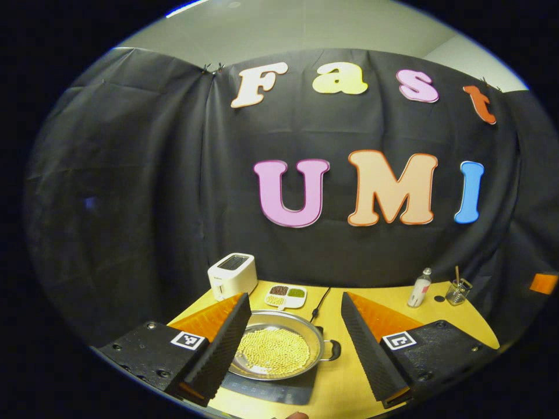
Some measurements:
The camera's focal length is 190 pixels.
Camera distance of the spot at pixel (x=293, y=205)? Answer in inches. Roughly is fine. About 29 inches
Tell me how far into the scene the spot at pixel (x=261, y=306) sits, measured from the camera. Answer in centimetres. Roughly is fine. About 61 centimetres
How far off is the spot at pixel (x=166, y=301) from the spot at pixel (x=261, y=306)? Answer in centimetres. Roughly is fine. About 48 centimetres
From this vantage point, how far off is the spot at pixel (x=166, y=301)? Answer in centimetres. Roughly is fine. About 65 centimetres
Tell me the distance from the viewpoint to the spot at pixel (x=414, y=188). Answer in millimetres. About 565 millimetres
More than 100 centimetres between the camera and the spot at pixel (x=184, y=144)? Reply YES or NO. NO
